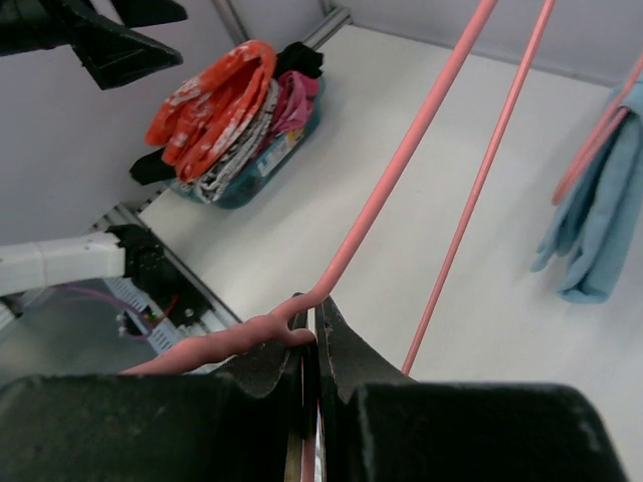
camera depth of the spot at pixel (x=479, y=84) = 759 millimetres
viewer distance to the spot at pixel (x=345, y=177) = 736 millimetres
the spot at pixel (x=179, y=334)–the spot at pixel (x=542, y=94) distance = 764 millimetres
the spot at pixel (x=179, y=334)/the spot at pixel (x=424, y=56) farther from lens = the spot at pixel (x=424, y=56)
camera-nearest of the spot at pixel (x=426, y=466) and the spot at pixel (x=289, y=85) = the spot at pixel (x=426, y=466)
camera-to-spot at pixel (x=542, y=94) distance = 702 millimetres
